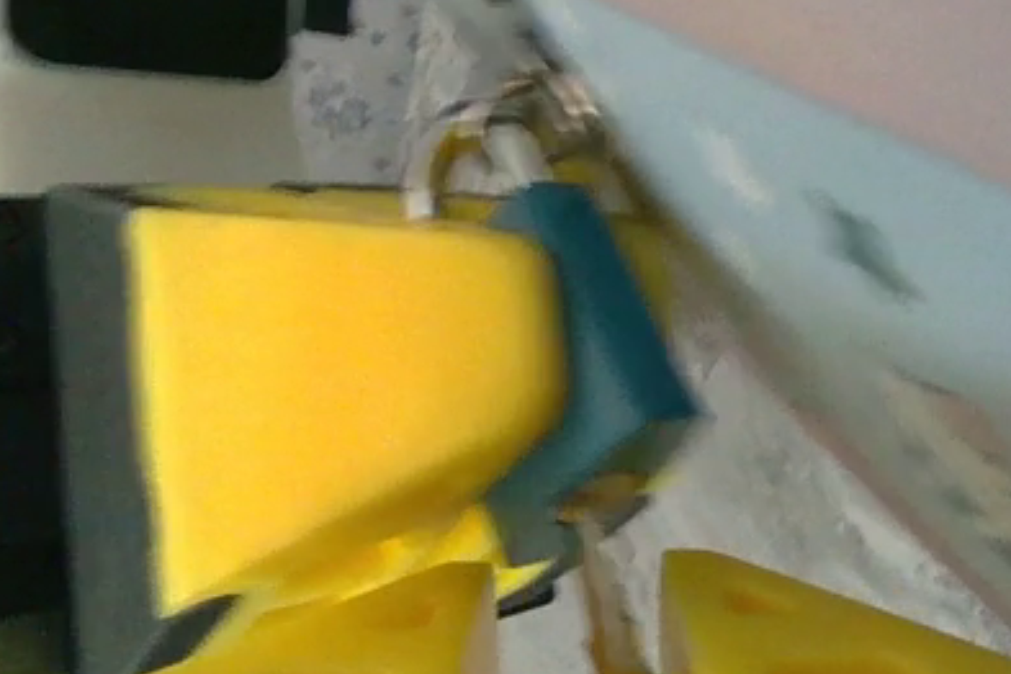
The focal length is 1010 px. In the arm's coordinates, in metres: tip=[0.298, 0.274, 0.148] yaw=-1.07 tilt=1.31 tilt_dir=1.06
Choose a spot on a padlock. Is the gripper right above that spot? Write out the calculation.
Padlock: pixel (585, 353)
Going straight down, the gripper lands at: (578, 605)
Error right in the image ~ 0.026 m
Error up in the image ~ 0.013 m
Image right, in the arm's axes = (cos(yaw), sin(yaw)) = (cos(-1.07), sin(-1.07)) = (0.480, -0.877)
Image up, in the arm's axes = (-sin(yaw), cos(yaw)) = (0.877, 0.480)
Move = error right * image right + error up * image up = 0.026 * (0.480, -0.877) + 0.013 * (0.877, 0.480) = (0.024, -0.017) m
New position = tip + move = (0.298, 0.274) + (0.024, -0.017) = (0.322, 0.257) m
Distance to move = sqrt(0.024**2 + (-0.017)**2) = 0.029 m
Lined up (within 0.02 m)? 0.029 >= 0.02, so no
